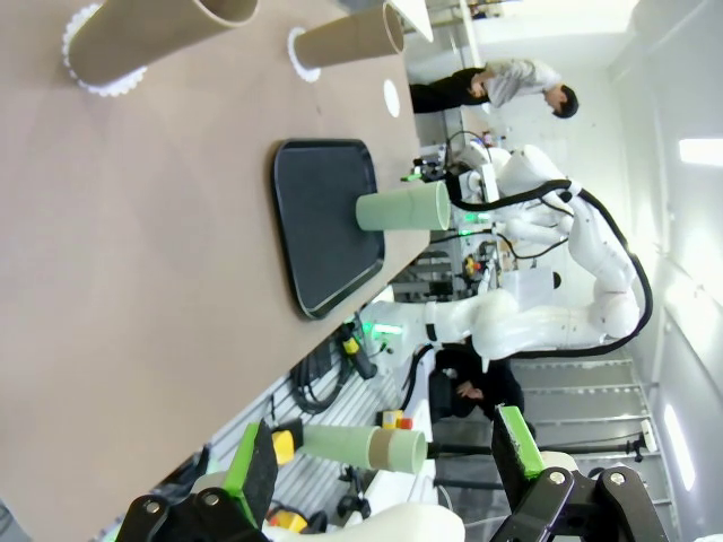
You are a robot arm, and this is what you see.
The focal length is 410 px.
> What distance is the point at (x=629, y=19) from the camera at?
2.987 m
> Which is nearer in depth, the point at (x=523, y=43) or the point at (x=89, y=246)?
The point at (x=89, y=246)
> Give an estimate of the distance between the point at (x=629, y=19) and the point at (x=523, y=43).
1.262 m
